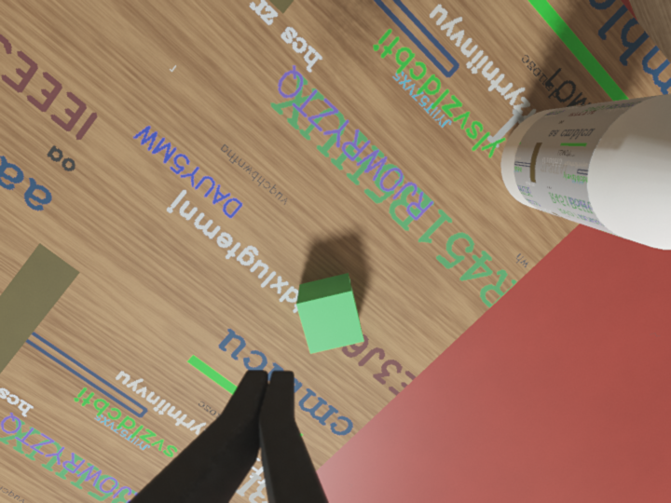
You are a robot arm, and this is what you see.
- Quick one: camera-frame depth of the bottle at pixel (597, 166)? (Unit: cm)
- around 13.7 cm
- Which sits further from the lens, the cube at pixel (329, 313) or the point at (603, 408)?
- the point at (603, 408)
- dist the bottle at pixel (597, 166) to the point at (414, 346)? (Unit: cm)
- around 13.8 cm
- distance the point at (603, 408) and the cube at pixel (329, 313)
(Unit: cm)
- around 19.0 cm
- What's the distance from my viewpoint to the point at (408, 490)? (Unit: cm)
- around 26.6 cm
